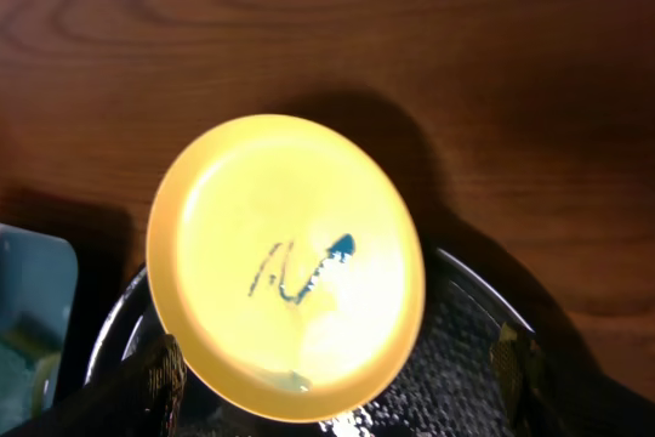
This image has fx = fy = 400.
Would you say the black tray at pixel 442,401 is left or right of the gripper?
Right
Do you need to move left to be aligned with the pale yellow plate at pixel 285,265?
Yes
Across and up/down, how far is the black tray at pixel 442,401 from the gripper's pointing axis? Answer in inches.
2.5 inches right, 4.6 inches down
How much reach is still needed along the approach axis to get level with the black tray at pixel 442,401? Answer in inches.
3.5 inches
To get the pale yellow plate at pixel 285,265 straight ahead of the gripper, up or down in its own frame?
Down
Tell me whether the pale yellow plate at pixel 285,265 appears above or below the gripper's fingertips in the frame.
Above
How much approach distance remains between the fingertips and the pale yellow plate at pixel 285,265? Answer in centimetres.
14.2 centimetres
